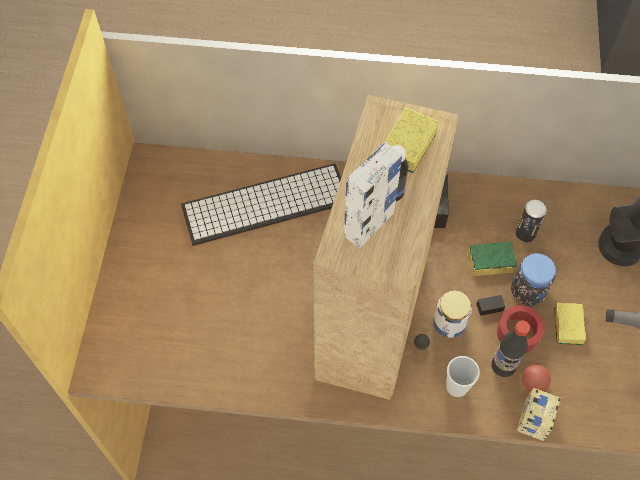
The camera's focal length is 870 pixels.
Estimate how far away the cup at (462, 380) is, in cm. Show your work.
Real span ≈ 9.7 cm
Opposite edges: (461, 396), (464, 356)
Apparent span = √((464 − 461)² + (396 − 356)²) = 40 px
Distance = focal length × real span ÷ apparent span = 870 × 9.7 ÷ 40 = 211.0 cm
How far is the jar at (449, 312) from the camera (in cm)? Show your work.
Real span ≈ 8.0 cm
Opposite edges: (436, 309), (468, 318)
Apparent span = √((468 − 436)² + (318 − 309)²) = 33 px
Distance = focal length × real span ÷ apparent span = 870 × 8.0 ÷ 33 = 210.9 cm
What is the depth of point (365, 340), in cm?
181.2
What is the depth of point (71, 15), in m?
3.834
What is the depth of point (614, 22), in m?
3.535
